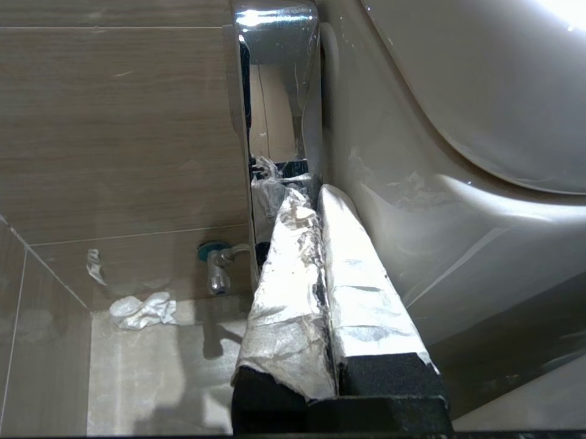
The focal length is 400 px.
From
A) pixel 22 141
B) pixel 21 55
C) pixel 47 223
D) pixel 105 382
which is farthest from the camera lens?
pixel 105 382

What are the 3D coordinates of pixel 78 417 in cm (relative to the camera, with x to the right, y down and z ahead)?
(-33.9, 31.2, 59.7)

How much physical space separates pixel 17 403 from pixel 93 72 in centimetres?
38.0

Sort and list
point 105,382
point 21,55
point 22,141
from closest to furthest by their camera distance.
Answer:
1. point 21,55
2. point 22,141
3. point 105,382

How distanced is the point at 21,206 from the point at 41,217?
33 millimetres

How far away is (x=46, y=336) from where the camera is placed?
0.534 m

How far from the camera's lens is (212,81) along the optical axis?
371mm

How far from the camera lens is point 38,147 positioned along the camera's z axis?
0.398 meters

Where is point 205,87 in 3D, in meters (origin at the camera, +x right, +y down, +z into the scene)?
(-0.085, -0.127, 0.377)

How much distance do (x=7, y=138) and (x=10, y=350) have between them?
24.5cm

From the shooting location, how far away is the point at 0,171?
0.411 m

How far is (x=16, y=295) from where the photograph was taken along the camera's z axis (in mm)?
472

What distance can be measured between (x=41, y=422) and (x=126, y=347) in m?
0.213

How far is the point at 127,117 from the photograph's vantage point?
39.2cm

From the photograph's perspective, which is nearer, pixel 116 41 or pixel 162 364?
pixel 116 41

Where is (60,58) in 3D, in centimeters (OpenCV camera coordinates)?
(-19.3, -13.4, 31.9)

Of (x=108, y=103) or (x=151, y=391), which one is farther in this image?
(x=151, y=391)

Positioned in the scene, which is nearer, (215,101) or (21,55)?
(21,55)

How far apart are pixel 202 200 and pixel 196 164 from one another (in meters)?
0.071

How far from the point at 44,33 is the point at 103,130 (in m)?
0.116

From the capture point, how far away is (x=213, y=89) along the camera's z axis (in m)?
0.380

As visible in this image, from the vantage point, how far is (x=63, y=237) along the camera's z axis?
540mm

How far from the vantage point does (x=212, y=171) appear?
488 mm
